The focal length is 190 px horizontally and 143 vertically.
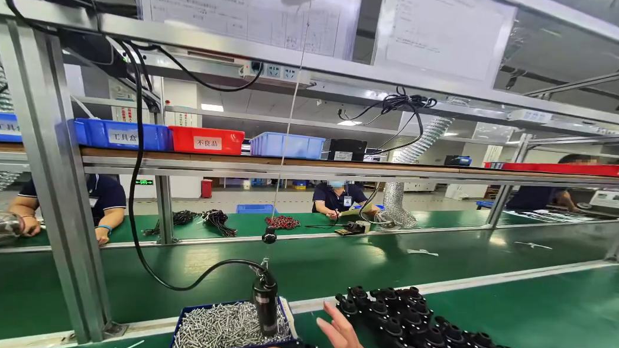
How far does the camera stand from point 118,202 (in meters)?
0.925

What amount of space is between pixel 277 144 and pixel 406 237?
44.71 inches

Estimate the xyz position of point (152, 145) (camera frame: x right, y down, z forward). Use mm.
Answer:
(-285, -70, 305)

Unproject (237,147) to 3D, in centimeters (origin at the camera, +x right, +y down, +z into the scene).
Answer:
(-14.4, -7.0, 35.9)

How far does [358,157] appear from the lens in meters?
0.690

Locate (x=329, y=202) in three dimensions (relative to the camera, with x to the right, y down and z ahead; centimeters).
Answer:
(17.5, 33.8, 165.4)

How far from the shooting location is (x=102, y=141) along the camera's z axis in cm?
27.3

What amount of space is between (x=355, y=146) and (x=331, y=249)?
2.071ft

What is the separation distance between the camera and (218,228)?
2.833ft

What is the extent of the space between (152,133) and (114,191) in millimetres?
1078

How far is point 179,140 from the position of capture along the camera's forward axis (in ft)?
1.050

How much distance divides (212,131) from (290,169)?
0.184 meters

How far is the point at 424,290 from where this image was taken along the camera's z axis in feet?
2.019

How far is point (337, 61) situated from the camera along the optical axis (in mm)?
366

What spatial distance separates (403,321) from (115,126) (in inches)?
30.94

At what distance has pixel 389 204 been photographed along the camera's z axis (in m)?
1.011

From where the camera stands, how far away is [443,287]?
0.658 metres

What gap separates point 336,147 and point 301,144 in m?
0.288
